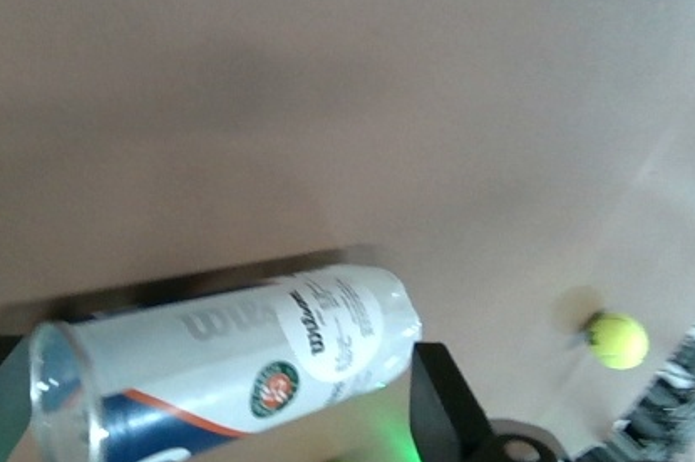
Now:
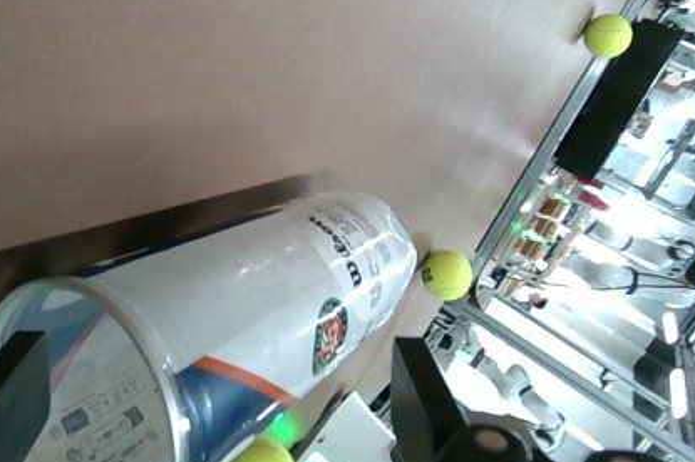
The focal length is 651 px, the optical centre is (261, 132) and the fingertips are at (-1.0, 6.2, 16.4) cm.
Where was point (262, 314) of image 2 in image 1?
[194, 366]
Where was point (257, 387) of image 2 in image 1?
[182, 417]
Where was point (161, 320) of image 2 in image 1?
[108, 361]
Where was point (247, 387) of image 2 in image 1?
[172, 416]
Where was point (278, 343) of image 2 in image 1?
[208, 389]
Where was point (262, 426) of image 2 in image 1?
[194, 445]
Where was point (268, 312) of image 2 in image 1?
[202, 364]
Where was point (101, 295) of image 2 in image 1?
[73, 338]
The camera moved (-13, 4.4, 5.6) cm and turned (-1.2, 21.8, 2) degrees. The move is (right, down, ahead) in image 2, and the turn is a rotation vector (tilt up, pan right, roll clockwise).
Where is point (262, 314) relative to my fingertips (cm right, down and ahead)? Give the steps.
In image 1: (194, 366)
Lens distortion: small
With the camera's turn undone = (194, 366) rotated by (1.2, -21.8, -2) degrees = (-69, 385)
Shift in x = -69 - 262 = -331 px
Pixels from centre = -69 - 261 = -330 px
Depth = (focal length · move right - pixels from centre · move ahead) / shift = (651 · (-13) - (-330) · 5.6) / (-331) = (-8463 - (-1848)) / (-331) = -6615 / (-331) = 20.0 cm
Right of the camera = (x - centre x) · depth / focal length = (262 - 261) · 20.0 / 651 = 0.0 cm
Down from the camera = (y - centre y) · depth / focal length = (314 - 132) · 20.0 / 651 = 5.6 cm
From the fingertips = (right, down, depth) - fingertips = (0.0, 5.6, 20.0) - (-1.0, 6.2, 16.4) = (1.0, -0.6, 3.6) cm
Between the fingers? no
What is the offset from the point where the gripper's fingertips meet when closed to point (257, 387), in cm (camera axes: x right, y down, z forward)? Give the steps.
In image 1: (182, 417)
Lens distortion: small
With the camera's turn undone = (182, 417) rotated by (1.2, -21.8, -2) degrees = (-82, 443)
Shift in x = -82 - 257 = -339 px
Pixels from centre = -82 - 261 = -343 px
Depth = (focal length · move right - pixels from centre · move ahead) / shift = (651 · (-13) - (-343) · 5.6) / (-339) = (-8463 - (-1920.8)) / (-339) = -6542.2 / (-339) = 19.3 cm
Right of the camera = (x - centre x) · depth / focal length = (257 - 261) · 19.3 / 651 = -0.1 cm
Down from the camera = (y - centre y) · depth / focal length = (387 - 132) · 19.3 / 651 = 7.6 cm
From the fingertips = (right, down, depth) - fingertips = (-0.1, 7.6, 19.3) - (-1.0, 6.2, 16.4) = (0.9, 1.4, 2.9) cm
Between the fingers? no
